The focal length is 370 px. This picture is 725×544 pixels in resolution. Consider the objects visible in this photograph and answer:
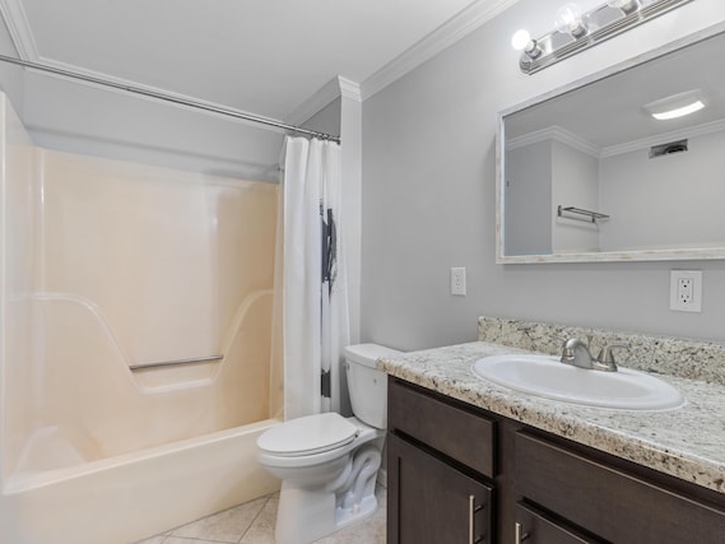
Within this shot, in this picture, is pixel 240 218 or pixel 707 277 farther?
pixel 240 218

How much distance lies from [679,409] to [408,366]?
0.61m

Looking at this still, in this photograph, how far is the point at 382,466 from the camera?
1.97 metres

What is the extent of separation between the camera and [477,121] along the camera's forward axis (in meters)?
1.53

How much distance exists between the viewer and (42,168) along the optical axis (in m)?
1.99

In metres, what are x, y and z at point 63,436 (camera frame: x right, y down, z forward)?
(-1.54, 0.85, 1.94)

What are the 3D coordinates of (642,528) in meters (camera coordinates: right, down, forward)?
(0.46, 0.42, 0.58)

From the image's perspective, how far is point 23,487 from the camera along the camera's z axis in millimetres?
1400

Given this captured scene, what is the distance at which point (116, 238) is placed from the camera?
2.20m

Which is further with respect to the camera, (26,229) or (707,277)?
(26,229)

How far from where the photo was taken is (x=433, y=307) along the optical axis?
1749 millimetres

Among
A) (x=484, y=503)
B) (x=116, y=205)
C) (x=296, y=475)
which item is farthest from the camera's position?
(x=116, y=205)

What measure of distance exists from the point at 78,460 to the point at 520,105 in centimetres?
265

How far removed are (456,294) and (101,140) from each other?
7.36 feet

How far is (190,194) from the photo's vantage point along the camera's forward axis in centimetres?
241

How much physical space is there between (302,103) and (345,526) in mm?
2445

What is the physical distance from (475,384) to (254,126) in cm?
251

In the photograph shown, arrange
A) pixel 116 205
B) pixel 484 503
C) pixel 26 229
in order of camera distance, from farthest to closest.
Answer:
pixel 116 205 → pixel 26 229 → pixel 484 503

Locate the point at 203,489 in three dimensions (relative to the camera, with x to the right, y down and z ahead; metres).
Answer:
(-0.73, 1.01, 1.72)

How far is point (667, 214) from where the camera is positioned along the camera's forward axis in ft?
3.31

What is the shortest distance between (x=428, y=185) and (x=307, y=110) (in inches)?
47.6

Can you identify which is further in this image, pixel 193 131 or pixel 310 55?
pixel 193 131

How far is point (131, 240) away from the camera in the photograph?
7.35 ft
